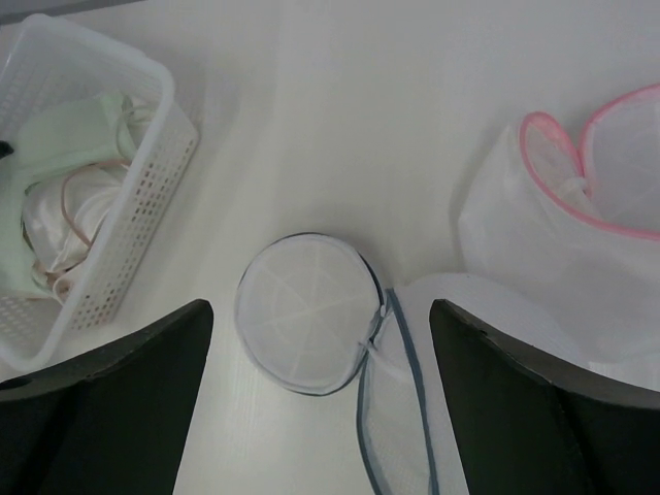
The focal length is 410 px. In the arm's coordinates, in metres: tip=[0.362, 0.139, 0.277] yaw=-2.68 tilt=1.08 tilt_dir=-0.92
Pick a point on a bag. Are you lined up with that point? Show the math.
Bag: pixel (579, 250)
Where the gripper would land if it went straight down: (410, 316)
Gap right in the picture ≈ 0.138 m
Gap up in the picture ≈ 0.050 m
Picture right, in the arm's axes = (cos(yaw), sin(yaw)) = (cos(-2.68), sin(-2.68)) = (-0.895, -0.445)
Picture up, in the arm's axes = (-sin(yaw), cos(yaw)) = (0.445, -0.895)
Move = gap right · picture right + gap up · picture up = 0.138 · (-0.895, -0.445) + 0.050 · (0.445, -0.895) = (-0.101, -0.106) m
New position = tip + move = (0.362, 0.139) + (-0.101, -0.106) = (0.261, 0.033) m
Length of the move = √((-0.101)² + (-0.106)²) = 0.146 m
Lined up (within 0.02 m)? 0.146 ≥ 0.02, so no
